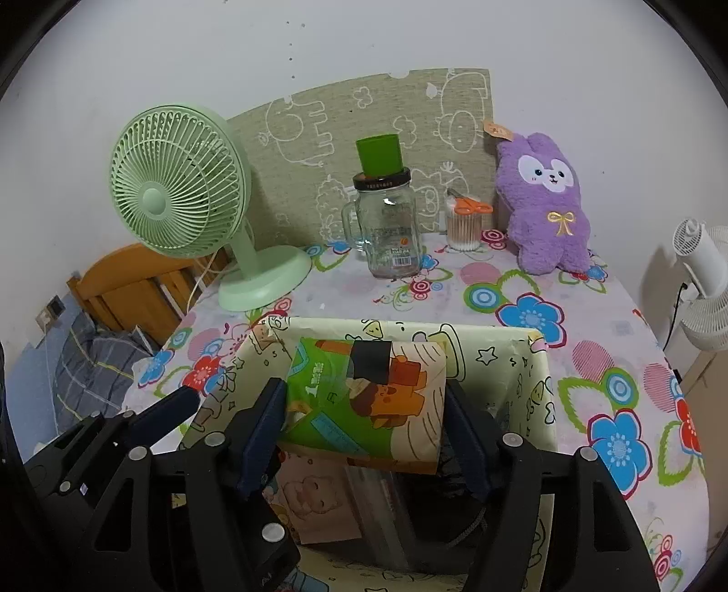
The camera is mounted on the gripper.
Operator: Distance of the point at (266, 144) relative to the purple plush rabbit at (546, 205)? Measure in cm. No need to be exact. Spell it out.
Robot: Forty-five centimetres
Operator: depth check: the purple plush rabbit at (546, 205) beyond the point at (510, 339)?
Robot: Yep
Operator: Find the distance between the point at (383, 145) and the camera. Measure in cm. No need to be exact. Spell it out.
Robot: Twenty-eight centimetres
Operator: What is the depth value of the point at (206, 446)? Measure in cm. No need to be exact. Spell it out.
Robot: Seven centimetres
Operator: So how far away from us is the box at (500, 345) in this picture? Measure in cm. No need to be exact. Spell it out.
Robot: Fifteen centimetres
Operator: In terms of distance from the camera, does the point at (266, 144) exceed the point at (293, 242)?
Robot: Nope
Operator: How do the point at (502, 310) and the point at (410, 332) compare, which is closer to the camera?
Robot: The point at (410, 332)
